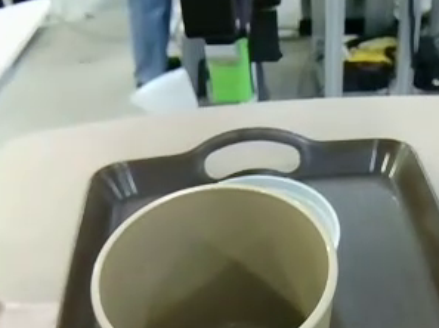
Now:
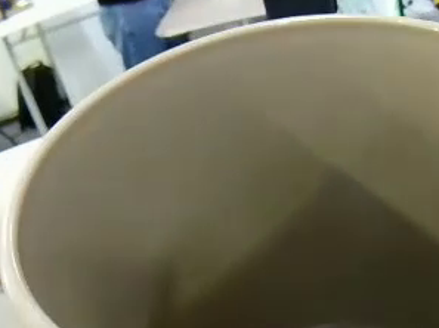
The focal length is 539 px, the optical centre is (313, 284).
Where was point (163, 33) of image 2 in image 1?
out of view
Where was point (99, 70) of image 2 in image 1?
out of view
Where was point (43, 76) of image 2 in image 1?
out of view
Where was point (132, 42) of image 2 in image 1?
out of view
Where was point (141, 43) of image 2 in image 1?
out of view
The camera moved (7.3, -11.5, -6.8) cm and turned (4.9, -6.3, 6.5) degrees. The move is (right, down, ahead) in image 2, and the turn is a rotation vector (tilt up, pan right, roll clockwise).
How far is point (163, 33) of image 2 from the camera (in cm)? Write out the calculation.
Match in image 1: out of view, so can't triangulate
Depth by eye ≈ 148.0 cm
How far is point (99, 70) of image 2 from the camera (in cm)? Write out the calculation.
Match in image 1: out of view, so can't triangulate
Depth by eye ≈ 313.1 cm
